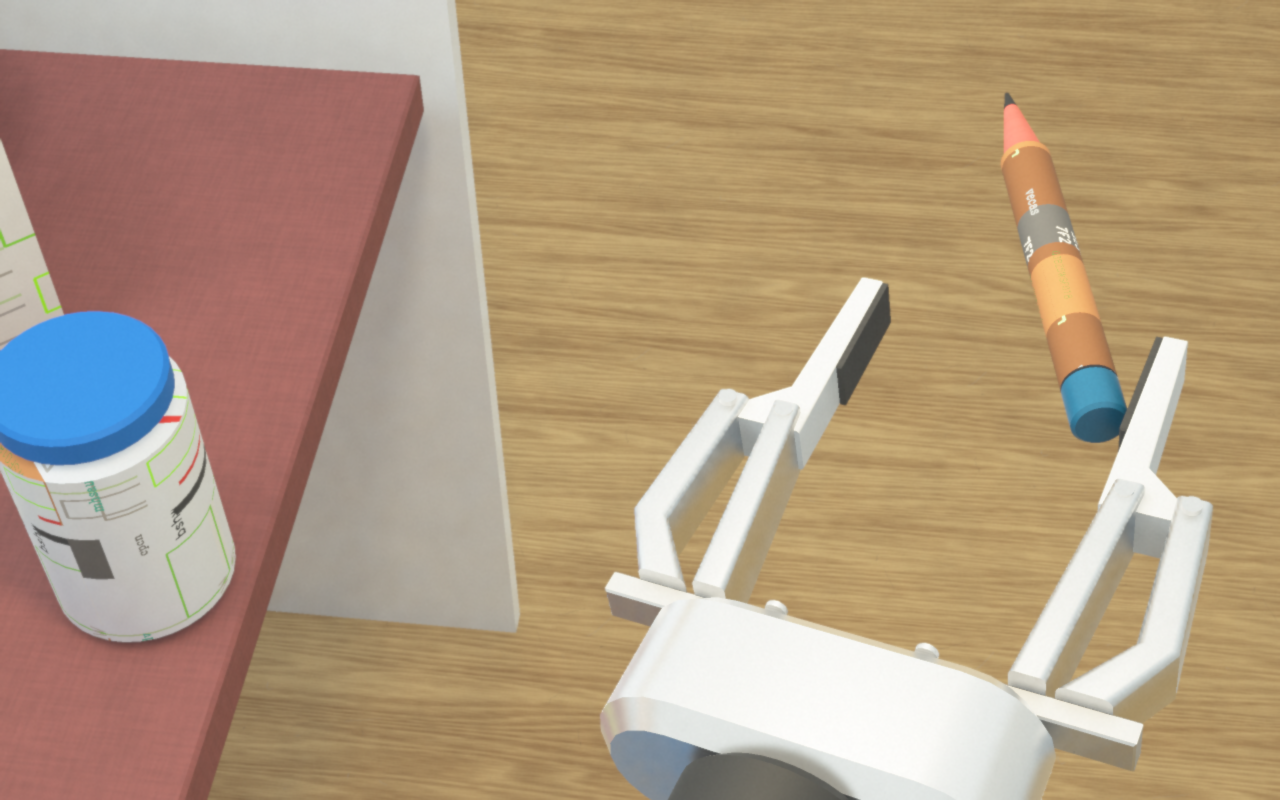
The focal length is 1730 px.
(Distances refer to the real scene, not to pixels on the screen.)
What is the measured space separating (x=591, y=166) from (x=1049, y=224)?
1.521 meters

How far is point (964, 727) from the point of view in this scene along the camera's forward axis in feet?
1.117

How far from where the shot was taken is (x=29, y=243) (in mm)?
817

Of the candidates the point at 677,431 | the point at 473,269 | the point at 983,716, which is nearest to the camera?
the point at 983,716

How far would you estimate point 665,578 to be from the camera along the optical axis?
395mm

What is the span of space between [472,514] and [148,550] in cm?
70.5

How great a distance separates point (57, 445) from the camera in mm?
659

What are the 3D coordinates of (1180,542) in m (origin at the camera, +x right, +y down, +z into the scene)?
(0.118, 0.031, 0.378)

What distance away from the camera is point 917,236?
1.875 meters

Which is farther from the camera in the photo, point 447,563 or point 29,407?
point 447,563

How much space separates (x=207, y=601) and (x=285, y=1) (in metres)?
0.446

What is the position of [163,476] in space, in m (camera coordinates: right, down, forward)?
(-0.190, 0.031, 0.693)

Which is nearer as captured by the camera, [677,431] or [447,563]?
[447,563]

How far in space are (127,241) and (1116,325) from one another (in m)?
1.143

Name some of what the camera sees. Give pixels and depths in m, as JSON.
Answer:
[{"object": "jar", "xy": [112, 476], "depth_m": 0.674}]

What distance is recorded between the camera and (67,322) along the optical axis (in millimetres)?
701

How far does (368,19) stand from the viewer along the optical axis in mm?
1059

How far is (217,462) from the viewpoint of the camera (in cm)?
82.6
